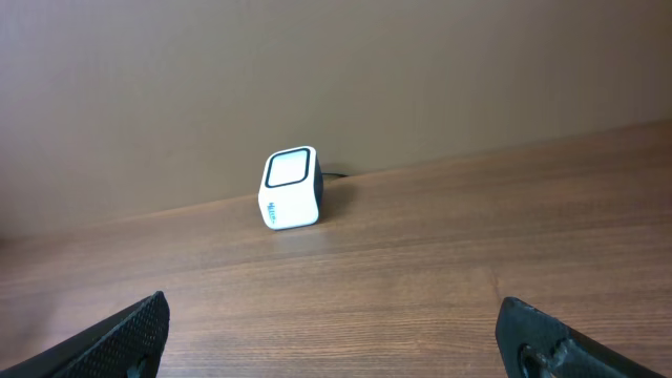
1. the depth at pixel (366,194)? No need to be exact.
roughly 56 cm
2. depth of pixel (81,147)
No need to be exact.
roughly 70 cm
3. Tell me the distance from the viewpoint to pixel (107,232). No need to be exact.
roughly 72 cm
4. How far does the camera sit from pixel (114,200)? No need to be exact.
roughly 75 cm
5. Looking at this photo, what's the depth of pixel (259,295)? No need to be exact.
roughly 40 cm
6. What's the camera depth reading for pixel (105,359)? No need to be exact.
roughly 7 cm
